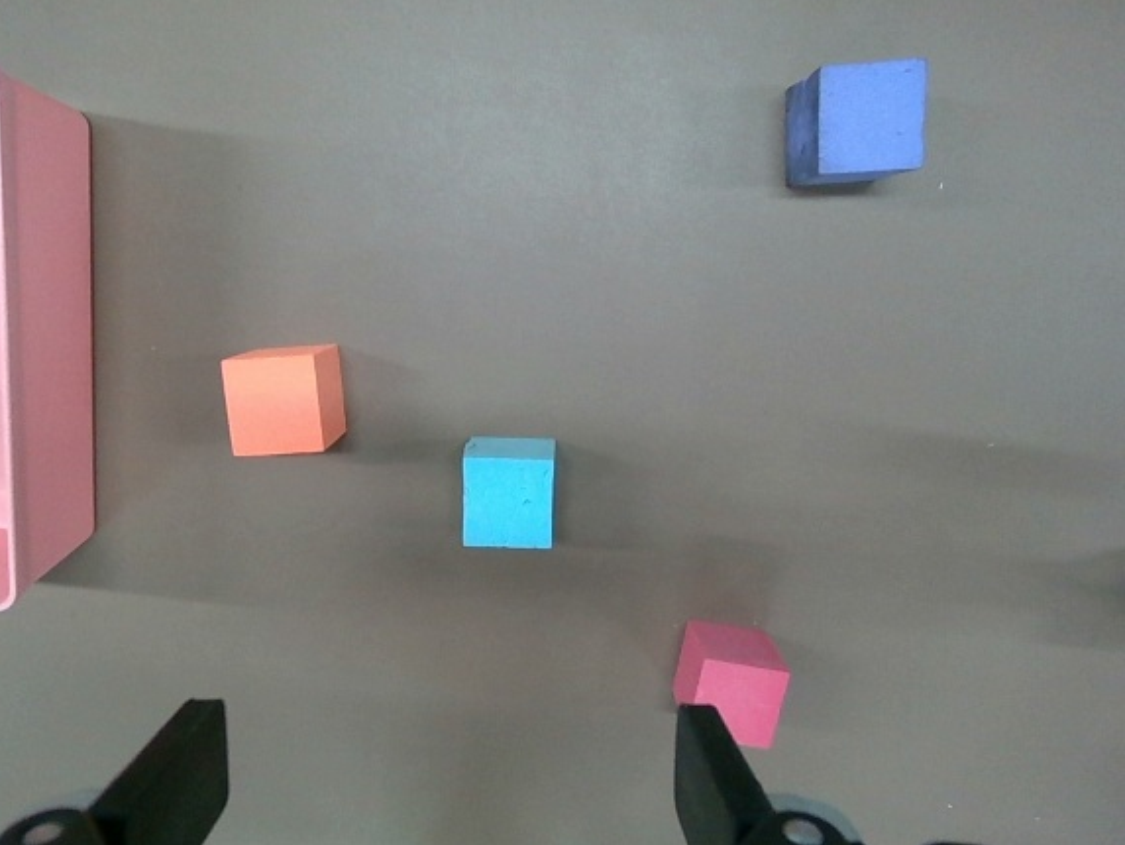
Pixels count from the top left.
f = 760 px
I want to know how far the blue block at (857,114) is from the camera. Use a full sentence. The camera is separated from the blue block at (857,114) by 42.7cm.
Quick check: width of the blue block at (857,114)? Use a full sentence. The true width of the blue block at (857,114) is 7.7cm.
